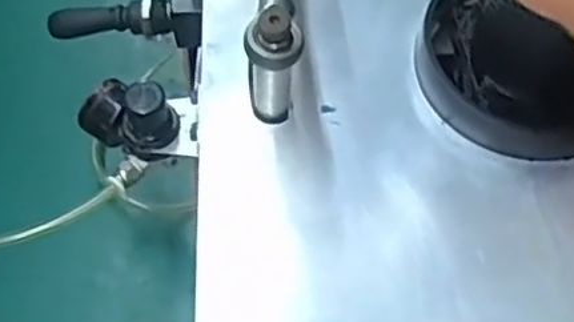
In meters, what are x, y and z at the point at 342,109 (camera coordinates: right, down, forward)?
(0.025, -0.023, 0.353)

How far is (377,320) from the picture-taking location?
1.004 ft

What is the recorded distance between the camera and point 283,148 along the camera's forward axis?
34.6cm

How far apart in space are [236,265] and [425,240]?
7.9 centimetres

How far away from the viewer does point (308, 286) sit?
1.037 ft

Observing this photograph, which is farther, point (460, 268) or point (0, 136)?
point (0, 136)

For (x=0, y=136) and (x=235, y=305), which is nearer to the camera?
(x=235, y=305)

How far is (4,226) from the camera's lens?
435mm

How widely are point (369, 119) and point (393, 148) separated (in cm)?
1.8

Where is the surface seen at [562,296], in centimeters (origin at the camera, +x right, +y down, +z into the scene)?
(10.8, 5.3, 31.0)

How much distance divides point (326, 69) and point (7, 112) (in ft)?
0.849

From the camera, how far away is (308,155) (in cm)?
34.3

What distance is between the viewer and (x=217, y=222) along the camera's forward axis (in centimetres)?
33.5

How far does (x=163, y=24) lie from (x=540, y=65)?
21.1cm

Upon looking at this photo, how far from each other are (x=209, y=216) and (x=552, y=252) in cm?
14.3

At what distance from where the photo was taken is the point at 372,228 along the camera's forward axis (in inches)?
12.82

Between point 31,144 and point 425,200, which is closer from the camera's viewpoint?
point 425,200

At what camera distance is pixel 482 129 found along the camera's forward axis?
343mm

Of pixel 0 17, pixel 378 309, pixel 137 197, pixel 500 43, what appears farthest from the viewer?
pixel 0 17

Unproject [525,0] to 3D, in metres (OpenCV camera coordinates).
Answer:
(0.083, -0.056, 0.274)

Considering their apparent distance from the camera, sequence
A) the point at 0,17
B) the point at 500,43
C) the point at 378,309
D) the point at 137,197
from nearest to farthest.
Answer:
the point at 378,309
the point at 500,43
the point at 137,197
the point at 0,17

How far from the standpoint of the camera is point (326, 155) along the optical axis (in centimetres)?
34.2

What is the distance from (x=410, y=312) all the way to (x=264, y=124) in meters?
0.106
